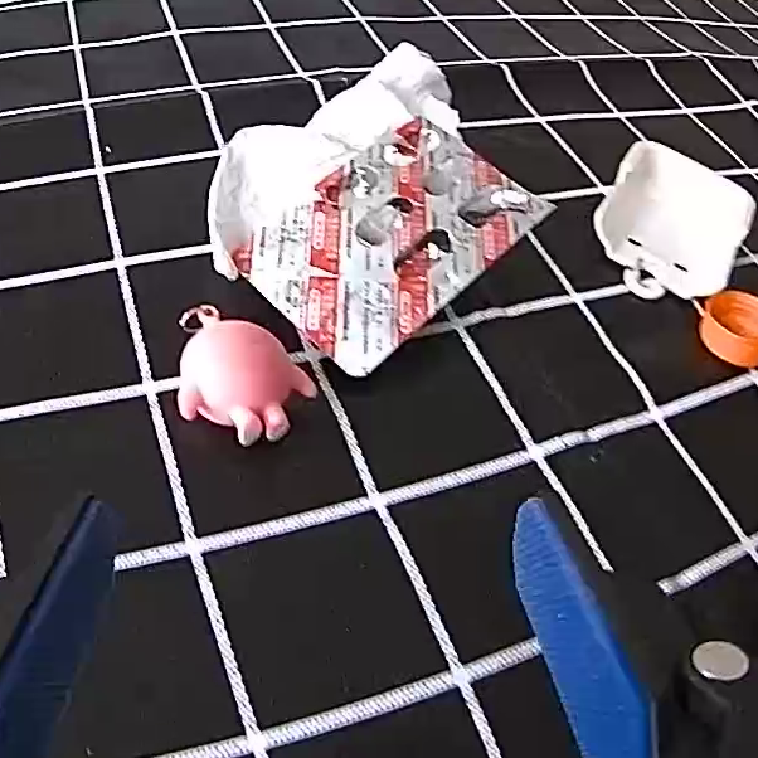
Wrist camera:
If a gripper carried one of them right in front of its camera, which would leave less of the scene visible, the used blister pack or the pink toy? the used blister pack
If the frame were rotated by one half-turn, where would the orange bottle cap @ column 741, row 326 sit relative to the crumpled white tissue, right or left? left
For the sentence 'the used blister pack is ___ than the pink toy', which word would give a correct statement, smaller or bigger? bigger
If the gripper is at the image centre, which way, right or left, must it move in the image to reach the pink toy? left
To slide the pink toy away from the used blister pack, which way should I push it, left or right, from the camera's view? left
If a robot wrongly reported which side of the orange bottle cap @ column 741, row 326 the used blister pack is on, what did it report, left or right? right
